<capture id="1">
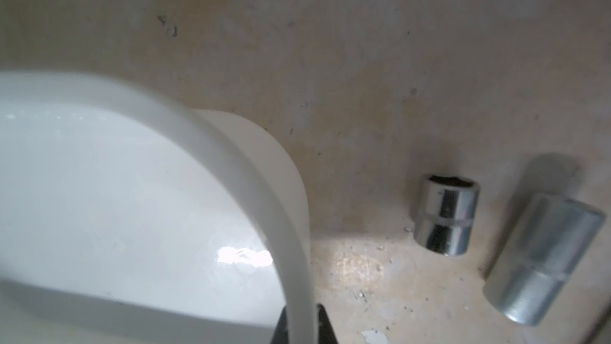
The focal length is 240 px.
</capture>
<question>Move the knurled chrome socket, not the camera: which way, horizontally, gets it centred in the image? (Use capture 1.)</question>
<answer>Left.</answer>
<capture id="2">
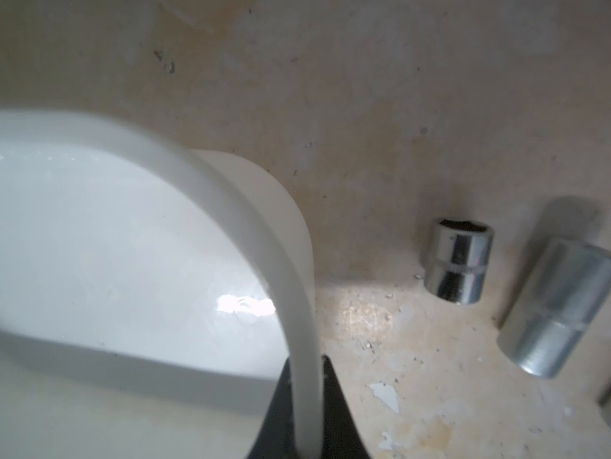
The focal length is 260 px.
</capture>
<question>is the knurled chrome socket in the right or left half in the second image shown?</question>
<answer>Right.</answer>
